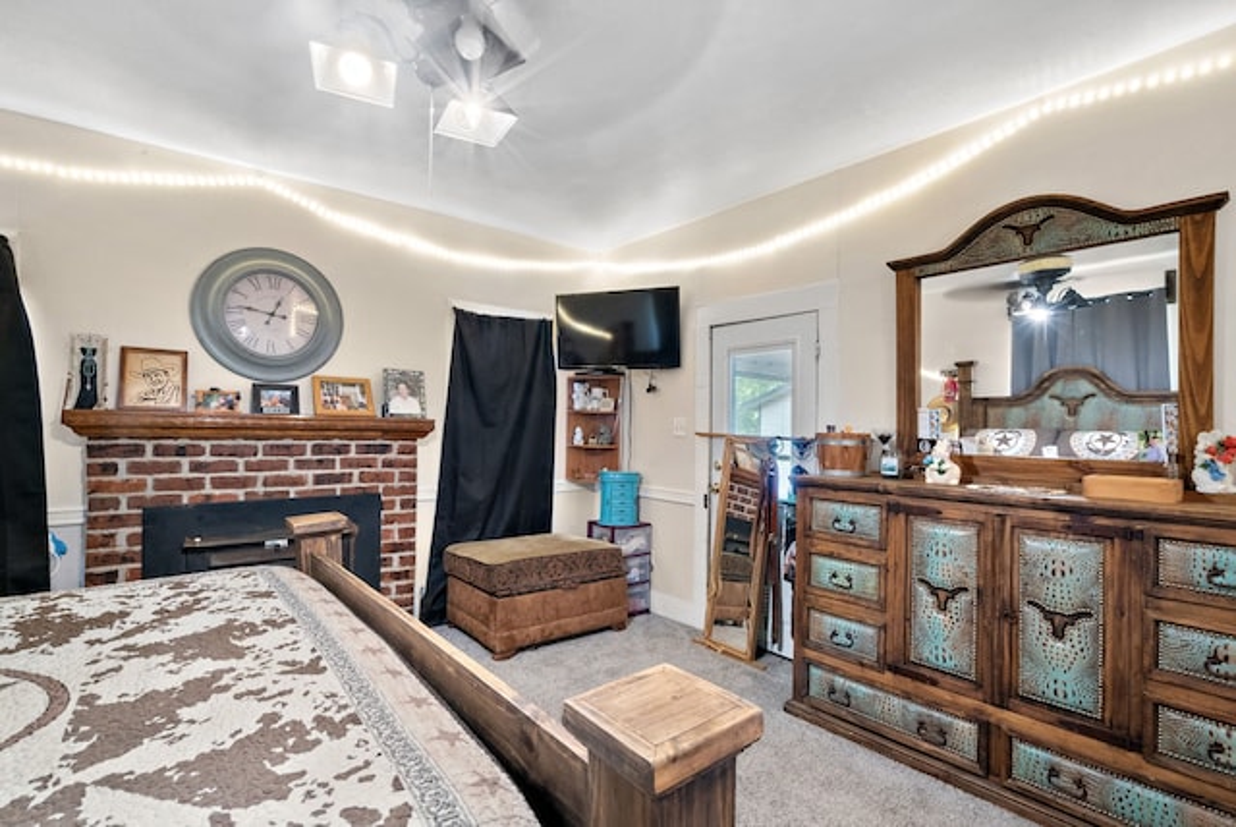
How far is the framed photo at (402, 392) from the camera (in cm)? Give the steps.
Edges: (404, 369), (404, 416)
Real span ≈ 29.0 cm
Span in the image = 416 − 369 = 47 px
Focal length ≈ 570 px
Depth = focal length × real span ÷ span in the image = 570 × 29.0 ÷ 47 = 351.7 cm
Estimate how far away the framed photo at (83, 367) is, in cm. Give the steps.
Edges: (90, 333), (85, 409)
Real span ≈ 34.8 cm
Span in the image = √((90 − 85)² + (409 − 333)²) = 76 px
Depth = focal length × real span ÷ span in the image = 570 × 34.8 ÷ 76 = 261.0 cm
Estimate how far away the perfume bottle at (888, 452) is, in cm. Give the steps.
Edges: (887, 433), (891, 477)
Real span ≈ 20.0 cm
Span in the image = √((891 − 887)² + (477 − 433)²) = 44 px
Depth = focal length × real span ÷ span in the image = 570 × 20.0 ÷ 44 = 259.1 cm
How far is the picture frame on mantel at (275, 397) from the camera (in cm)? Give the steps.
Edges: (250, 398), (299, 399)
Real span ≈ 26.2 cm
Span in the image = √((299 − 250)² + (399 − 398)²) = 49 px
Depth = focal length × real span ÷ span in the image = 570 × 26.2 ÷ 49 = 304.8 cm
